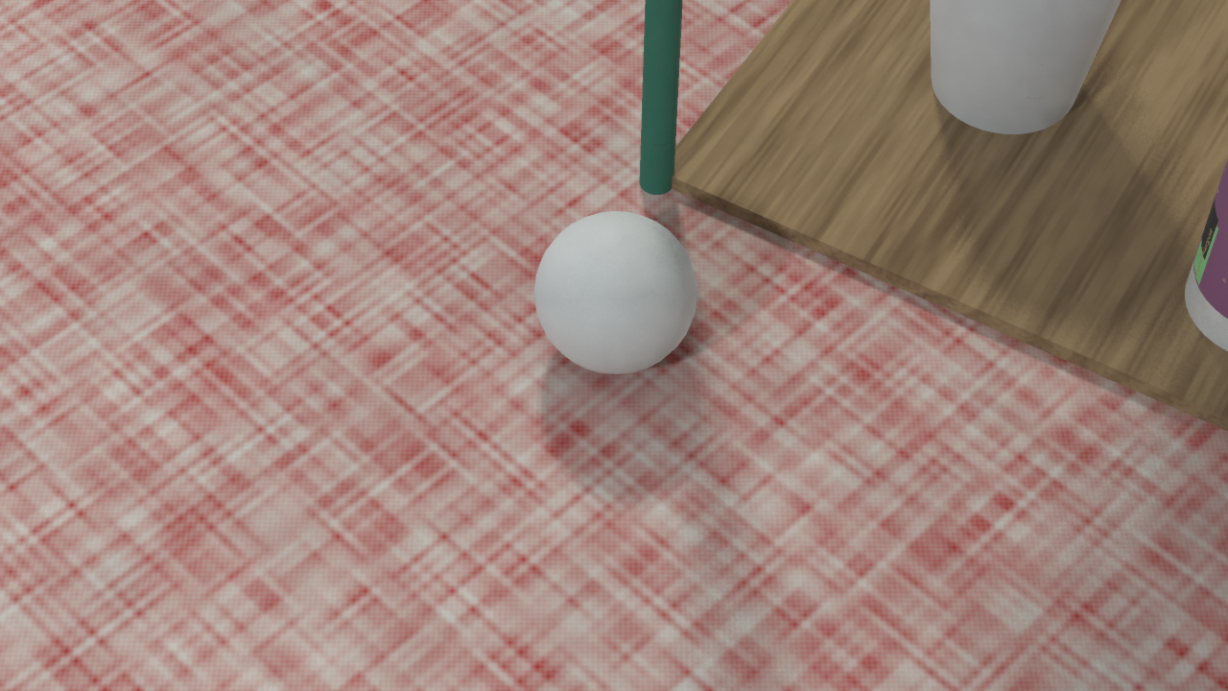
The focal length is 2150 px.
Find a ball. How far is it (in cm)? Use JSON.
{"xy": [615, 292], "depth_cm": 72.1}
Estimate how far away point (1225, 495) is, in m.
0.733
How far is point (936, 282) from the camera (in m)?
0.783
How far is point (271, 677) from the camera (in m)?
0.685
